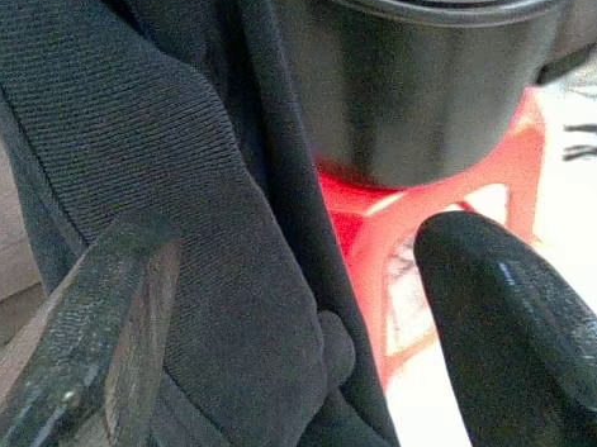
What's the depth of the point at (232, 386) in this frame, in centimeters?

13 cm

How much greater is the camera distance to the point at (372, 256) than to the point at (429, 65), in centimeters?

18 cm

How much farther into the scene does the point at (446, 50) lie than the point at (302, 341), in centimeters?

18 cm

